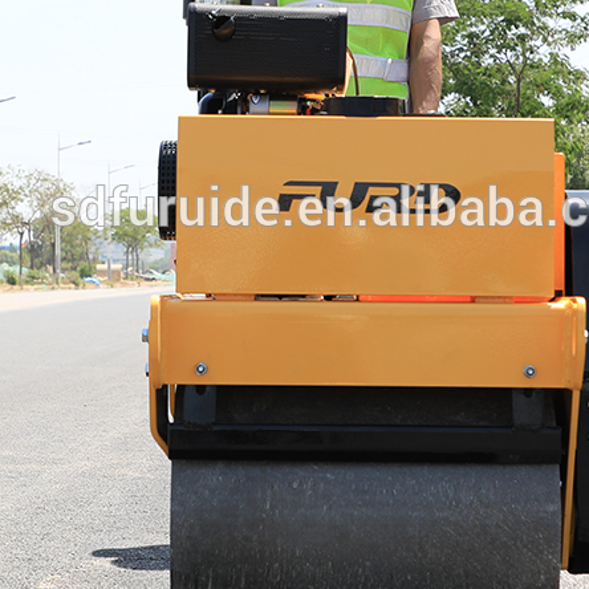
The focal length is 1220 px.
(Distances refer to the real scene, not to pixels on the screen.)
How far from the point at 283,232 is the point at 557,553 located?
1050mm

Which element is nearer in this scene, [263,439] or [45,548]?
[263,439]

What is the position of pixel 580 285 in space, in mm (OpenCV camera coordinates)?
(740, -22, 3142)

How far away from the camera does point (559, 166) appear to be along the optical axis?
333cm

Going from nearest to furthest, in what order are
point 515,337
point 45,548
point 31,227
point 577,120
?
point 515,337, point 45,548, point 577,120, point 31,227

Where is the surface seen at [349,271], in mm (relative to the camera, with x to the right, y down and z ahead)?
(138, -58, 3057)

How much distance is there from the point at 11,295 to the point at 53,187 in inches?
1026

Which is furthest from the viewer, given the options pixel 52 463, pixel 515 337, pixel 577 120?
pixel 577 120

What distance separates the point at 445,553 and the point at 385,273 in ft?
2.33

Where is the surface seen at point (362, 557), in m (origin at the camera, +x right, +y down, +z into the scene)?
(0.17, 0.65, 3.08)

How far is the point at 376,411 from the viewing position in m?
3.10

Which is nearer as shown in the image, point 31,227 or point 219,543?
point 219,543

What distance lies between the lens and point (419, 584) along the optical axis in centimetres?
308

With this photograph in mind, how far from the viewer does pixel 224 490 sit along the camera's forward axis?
10.1 feet

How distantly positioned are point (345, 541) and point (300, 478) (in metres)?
0.19

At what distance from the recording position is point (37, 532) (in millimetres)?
5239

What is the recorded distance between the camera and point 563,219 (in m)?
3.26

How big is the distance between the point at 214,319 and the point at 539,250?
83cm

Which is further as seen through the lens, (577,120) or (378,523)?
(577,120)

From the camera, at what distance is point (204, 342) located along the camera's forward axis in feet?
9.96

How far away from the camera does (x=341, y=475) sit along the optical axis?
3101 millimetres

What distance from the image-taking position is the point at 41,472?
6.79 metres

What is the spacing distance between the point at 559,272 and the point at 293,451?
2.85 ft
